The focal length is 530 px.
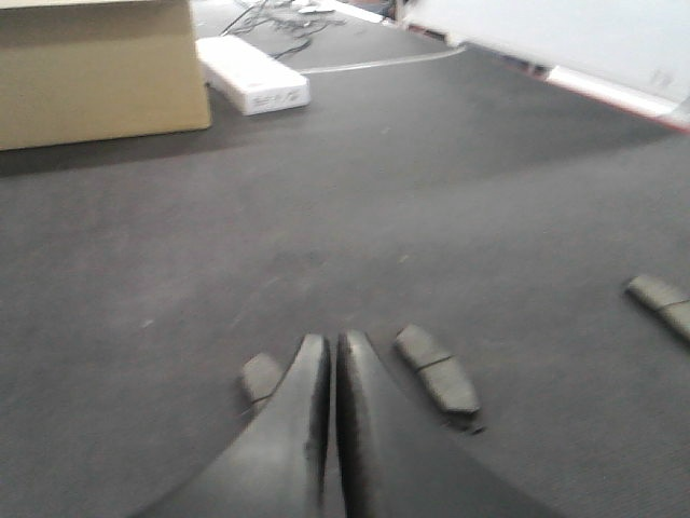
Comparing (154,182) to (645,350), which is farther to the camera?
(154,182)

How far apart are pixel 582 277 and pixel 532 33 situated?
0.950 metres

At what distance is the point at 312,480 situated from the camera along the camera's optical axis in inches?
2.78

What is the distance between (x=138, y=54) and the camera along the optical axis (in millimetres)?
913

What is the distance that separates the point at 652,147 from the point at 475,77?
50.7 cm

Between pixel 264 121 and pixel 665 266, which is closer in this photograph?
pixel 665 266

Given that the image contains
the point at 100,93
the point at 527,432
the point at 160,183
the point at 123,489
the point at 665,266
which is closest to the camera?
the point at 123,489

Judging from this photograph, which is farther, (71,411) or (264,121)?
(264,121)

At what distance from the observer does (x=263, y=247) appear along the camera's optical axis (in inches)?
24.99

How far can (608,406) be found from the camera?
417 millimetres

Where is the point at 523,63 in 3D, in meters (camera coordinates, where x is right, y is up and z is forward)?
(0.501, 0.452, 1.387)

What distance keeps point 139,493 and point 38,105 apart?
0.768 metres

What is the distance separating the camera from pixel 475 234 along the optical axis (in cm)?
64.3

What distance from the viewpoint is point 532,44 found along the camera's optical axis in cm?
131.6

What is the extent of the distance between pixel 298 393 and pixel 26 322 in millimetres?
530

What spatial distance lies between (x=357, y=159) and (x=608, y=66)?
2.063 ft

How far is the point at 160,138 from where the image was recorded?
976 millimetres

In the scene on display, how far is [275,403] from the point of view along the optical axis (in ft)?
0.304

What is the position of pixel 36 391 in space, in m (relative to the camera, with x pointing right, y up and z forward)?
(-0.247, -0.129, 0.452)

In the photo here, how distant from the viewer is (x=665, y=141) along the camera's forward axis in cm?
88.2

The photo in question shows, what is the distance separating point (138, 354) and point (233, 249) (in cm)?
18.4

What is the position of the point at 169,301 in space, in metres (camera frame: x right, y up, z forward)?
(-0.166, -0.066, 0.551)

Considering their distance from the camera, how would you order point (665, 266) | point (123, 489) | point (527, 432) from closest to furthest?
1. point (123, 489)
2. point (527, 432)
3. point (665, 266)
